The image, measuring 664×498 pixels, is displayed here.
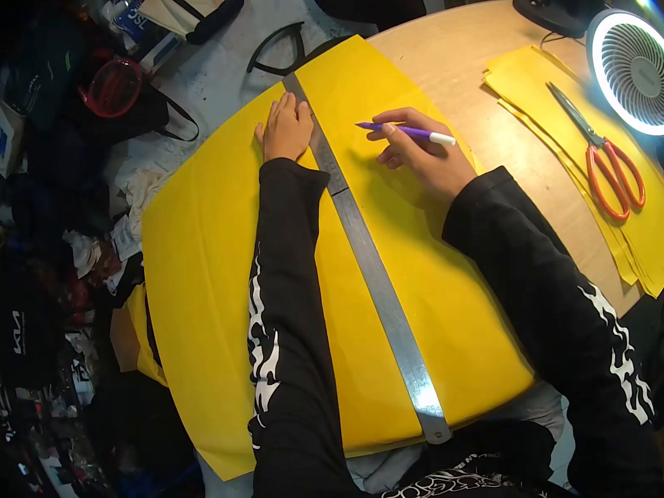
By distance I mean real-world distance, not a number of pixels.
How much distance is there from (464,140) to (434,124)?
0.07 meters

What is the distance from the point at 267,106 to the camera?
0.40 metres

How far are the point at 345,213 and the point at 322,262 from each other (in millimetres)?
66

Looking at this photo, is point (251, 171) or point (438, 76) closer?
point (438, 76)

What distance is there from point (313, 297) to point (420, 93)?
301mm

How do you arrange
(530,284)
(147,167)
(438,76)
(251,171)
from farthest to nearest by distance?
1. (147,167)
2. (251,171)
3. (438,76)
4. (530,284)

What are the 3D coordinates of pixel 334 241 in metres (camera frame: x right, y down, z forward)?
(0.003, -0.009, 0.307)

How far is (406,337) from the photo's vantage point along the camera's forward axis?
0.25 m

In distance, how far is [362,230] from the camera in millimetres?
293

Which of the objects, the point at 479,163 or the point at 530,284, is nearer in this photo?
the point at 530,284

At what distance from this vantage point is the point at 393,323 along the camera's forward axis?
0.852ft

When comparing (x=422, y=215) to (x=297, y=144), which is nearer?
(x=422, y=215)

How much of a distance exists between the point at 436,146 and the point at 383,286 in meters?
0.15

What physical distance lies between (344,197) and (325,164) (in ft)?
0.19

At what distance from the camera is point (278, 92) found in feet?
1.31

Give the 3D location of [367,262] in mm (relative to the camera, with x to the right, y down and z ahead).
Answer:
(39, 15, 283)

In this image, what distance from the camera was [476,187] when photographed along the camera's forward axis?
0.20 metres

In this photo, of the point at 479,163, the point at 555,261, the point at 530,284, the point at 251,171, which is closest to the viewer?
the point at 555,261

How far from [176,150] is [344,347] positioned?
134.0cm

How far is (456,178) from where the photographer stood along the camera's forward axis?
0.667ft

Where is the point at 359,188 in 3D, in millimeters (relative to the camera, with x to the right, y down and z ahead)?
(33, -73, 302)

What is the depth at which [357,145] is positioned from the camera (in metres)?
0.31

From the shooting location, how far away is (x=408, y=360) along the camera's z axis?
248mm
